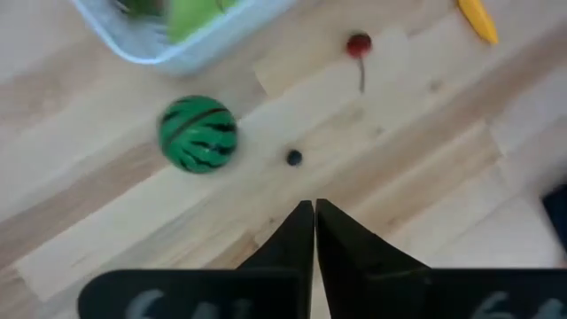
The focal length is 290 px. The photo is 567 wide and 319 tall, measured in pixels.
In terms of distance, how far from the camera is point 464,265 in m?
0.307

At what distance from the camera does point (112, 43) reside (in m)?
0.174

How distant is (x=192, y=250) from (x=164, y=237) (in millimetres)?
29

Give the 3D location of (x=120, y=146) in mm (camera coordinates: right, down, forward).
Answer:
(-151, -14, 259)

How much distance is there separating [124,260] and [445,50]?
14.73 inches

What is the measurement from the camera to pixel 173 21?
246 mm

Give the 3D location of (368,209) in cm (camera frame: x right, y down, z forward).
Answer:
(8.3, 4.8, 29.0)

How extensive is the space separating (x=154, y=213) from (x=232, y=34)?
0.571ft

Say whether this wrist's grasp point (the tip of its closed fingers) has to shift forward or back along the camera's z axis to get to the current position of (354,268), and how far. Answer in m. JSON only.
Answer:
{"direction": "back", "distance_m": 0.048}

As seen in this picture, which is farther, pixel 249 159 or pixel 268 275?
pixel 249 159

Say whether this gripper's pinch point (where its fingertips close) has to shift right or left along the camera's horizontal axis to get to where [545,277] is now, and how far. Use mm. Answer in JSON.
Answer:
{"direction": "right", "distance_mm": 21}

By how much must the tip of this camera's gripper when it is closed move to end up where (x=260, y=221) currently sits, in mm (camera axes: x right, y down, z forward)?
(-35, 38, 169)

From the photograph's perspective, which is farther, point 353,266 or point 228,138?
point 228,138

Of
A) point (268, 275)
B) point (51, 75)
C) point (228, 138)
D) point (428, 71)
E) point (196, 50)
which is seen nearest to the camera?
point (268, 275)

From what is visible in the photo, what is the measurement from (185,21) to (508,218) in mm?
380

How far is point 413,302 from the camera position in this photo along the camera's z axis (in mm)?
39

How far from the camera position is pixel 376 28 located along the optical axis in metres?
0.279

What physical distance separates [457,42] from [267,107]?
20.5cm

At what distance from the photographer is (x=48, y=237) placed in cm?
25.6

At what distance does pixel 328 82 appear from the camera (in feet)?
0.910

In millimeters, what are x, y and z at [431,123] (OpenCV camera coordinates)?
(148, -40, 292)

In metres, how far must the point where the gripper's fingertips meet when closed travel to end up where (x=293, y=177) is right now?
0.170

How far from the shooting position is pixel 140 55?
0.198 metres

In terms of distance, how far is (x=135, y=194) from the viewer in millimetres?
263

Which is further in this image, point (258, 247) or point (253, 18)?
point (258, 247)

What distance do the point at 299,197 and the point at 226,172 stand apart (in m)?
0.075

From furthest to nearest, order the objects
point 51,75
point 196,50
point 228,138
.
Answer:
point 51,75 → point 228,138 → point 196,50
